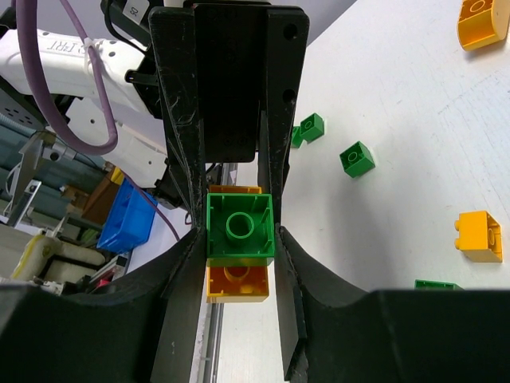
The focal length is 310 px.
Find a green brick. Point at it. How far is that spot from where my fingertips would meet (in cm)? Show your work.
Where the fingertips would meet: pixel (242, 231), depth ≈ 14.9 cm
Green brick: pixel (240, 219), depth ≈ 15.2 cm
Forward = object depth - fingertip depth = 15.2 - 14.9 = 0.3 cm
Right of the fingertips ≈ -0.1 cm
Down from the fingertips ≈ -0.6 cm
Distance = √(forward² + right² + down²) = √(0.3² + (-0.1)² + (-0.6)²) = 0.7 cm
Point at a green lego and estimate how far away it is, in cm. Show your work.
Pixel: (312, 127)
Opposite edges: (299, 135), (323, 121)
Size in pixels = √((323 - 299)² + (135 - 121)²) = 28 px
Real size ≈ 4.3 cm
Depth = focal length · real size / size in pixels = 310 · 4.3 / 28 = 47.6 cm
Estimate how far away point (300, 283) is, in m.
0.08
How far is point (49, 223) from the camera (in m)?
4.12
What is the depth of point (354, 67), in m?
0.51
